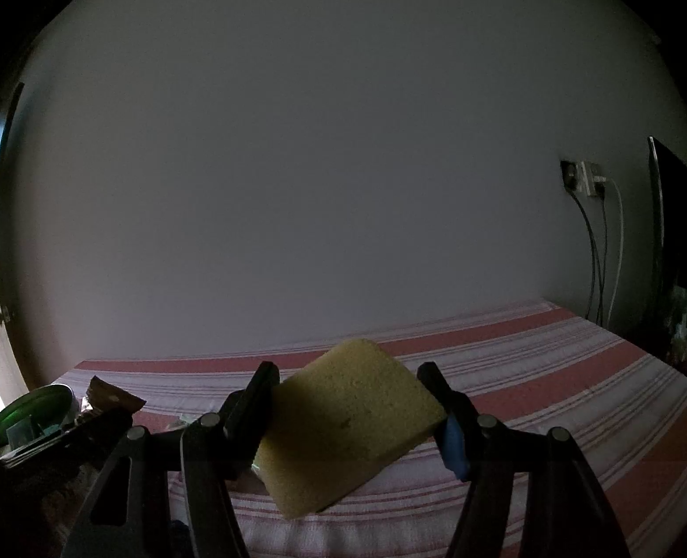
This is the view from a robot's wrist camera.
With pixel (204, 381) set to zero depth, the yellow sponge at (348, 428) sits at -10.6 inches.
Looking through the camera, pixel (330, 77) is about 13.7 inches away.
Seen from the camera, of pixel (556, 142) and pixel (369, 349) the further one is pixel (556, 142).
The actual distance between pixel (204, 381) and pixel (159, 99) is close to 20.3 inches.
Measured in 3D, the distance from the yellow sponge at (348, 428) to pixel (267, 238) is 14.3 inches.
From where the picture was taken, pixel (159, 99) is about 13.4 inches away.
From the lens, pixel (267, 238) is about 16.0 inches away.
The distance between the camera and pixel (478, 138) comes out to 14.7 inches.
